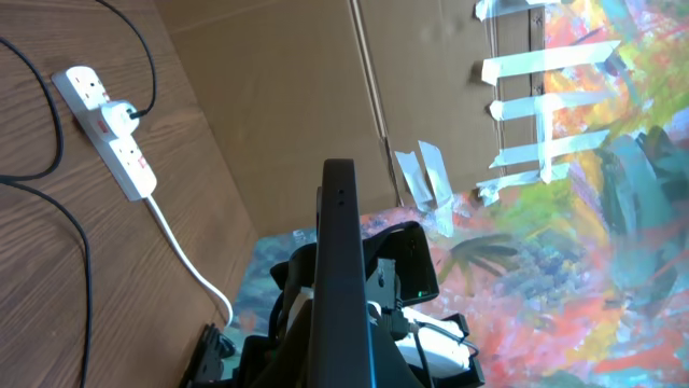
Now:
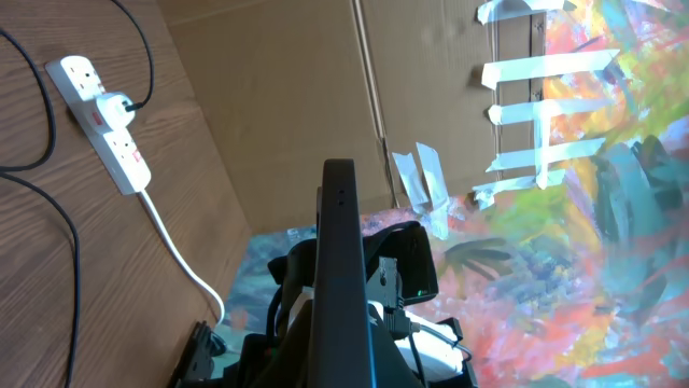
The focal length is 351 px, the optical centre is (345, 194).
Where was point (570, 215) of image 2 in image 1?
[575, 208]
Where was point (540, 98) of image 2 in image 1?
[542, 92]
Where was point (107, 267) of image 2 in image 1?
[116, 272]
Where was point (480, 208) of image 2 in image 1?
[485, 204]
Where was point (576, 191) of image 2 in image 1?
[581, 184]
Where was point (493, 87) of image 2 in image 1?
[494, 83]
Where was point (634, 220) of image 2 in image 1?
[642, 212]
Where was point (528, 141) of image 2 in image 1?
[530, 136]
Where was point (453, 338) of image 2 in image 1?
[459, 335]
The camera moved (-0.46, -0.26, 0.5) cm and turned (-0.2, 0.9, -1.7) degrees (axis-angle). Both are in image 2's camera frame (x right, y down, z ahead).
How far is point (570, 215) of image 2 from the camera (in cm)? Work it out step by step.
In image 1: (575, 208)
Lens distortion: small
With the camera's turn undone = (575, 208) rotated by (0.2, -0.9, 1.7) degrees = (567, 213)
Parallax in x = 567 − 570 = -3 px, too small to triangulate
Depth by eye ≈ 106.2 cm
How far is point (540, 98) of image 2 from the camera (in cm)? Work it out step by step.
In image 1: (542, 92)
Lens distortion: small
With the camera's turn undone = (542, 92) rotated by (0.2, -0.9, 1.7) degrees = (538, 97)
Parallax in x = 538 − 540 = -2 px, too small to triangulate
Depth by eye ≈ 89.6 cm
